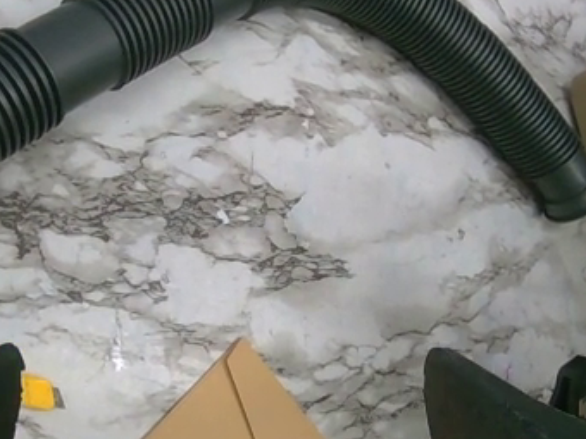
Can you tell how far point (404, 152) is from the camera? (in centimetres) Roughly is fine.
46 cm

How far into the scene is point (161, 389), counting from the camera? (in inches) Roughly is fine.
13 in

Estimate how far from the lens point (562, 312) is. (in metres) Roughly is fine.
0.52 m

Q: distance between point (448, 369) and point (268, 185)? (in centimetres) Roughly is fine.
27 cm

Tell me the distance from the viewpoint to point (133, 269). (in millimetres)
337 mm

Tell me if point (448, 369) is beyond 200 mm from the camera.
Nope

